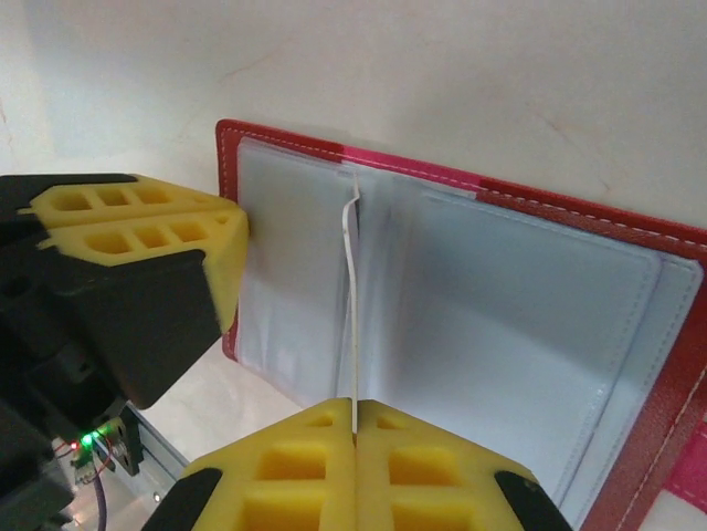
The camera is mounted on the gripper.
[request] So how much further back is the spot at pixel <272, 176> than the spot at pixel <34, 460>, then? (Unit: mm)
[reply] 60 millimeters.
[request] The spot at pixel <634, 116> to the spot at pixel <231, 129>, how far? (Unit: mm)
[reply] 125 millimeters.
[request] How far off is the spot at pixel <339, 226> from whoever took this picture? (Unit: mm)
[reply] 139 millimeters.
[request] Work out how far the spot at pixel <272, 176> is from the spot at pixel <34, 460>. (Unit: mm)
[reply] 102 millimeters.
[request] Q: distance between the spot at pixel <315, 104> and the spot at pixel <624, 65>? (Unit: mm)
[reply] 82 millimeters.
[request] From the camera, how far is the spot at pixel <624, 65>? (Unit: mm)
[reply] 84 millimeters.
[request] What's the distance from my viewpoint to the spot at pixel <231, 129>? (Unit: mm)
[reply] 158 millimeters.
